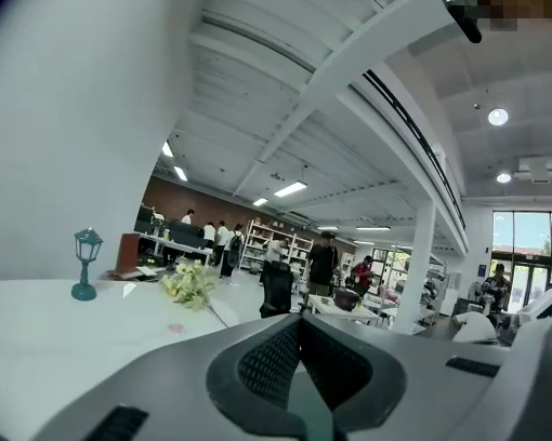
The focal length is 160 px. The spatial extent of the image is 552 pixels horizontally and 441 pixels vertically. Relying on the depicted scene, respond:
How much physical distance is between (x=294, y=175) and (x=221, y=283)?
309.8 cm

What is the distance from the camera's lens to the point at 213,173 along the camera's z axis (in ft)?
15.593

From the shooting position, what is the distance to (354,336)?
66mm

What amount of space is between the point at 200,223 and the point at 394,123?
5.271 meters

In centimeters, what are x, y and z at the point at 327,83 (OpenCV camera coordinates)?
(38.0, -113.1, 108.6)

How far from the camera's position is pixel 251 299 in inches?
129.57

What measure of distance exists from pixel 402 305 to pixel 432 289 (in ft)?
4.949

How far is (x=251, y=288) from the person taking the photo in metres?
4.080

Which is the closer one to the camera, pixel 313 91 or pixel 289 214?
pixel 313 91

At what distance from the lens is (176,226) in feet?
10.893

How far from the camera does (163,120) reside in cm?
142.8

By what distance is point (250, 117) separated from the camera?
2.154 metres

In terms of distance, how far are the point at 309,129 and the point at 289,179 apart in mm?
1871

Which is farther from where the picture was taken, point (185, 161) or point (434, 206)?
point (185, 161)

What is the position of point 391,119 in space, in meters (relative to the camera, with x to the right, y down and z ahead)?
(1.215, -1.150, 1.382)

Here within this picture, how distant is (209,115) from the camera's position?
7.447ft

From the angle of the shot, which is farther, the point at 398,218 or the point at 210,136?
the point at 398,218

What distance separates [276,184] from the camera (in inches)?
173.81

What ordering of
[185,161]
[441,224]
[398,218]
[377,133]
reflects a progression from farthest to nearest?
[185,161], [398,218], [441,224], [377,133]

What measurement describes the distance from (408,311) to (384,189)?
7.047 ft

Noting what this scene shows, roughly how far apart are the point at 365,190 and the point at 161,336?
3521 mm

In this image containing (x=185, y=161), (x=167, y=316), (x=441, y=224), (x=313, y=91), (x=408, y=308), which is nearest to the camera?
(x=167, y=316)

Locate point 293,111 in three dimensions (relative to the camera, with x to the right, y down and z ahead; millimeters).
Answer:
(185, -1326, 1795)
